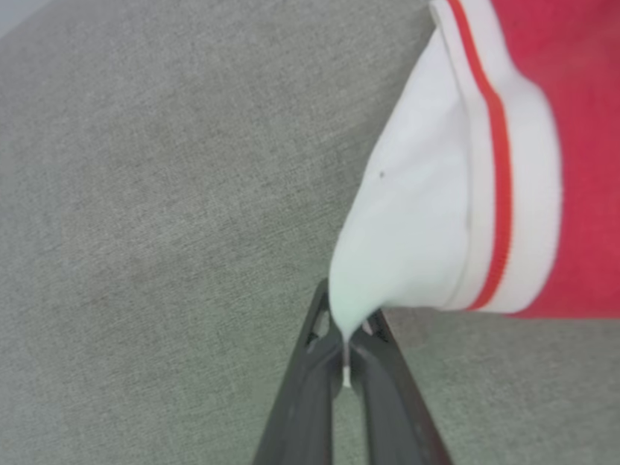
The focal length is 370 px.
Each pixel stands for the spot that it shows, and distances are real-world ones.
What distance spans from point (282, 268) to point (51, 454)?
6.23 inches

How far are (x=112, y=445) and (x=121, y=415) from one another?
0.02 meters

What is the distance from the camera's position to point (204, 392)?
17.3cm

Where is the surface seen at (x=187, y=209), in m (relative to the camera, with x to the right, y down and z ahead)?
(-0.056, -0.011, 0.174)

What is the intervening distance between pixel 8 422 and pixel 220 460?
0.410 feet

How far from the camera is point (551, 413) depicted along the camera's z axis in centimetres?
13.0

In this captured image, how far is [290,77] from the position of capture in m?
0.16

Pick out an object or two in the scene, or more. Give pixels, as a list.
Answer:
- white sleeve [414, 220]

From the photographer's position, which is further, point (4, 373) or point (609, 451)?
point (4, 373)

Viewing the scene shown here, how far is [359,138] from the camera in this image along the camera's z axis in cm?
16.0

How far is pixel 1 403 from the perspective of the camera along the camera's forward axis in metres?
0.20

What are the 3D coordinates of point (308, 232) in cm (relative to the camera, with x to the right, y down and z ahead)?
(0.0, 0.0, 16.4)

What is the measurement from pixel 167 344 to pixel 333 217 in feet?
0.33

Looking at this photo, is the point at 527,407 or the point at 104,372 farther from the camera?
the point at 104,372

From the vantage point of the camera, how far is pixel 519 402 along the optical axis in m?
0.13

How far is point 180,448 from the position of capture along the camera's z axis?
0.17m

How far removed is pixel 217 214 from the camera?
172 millimetres
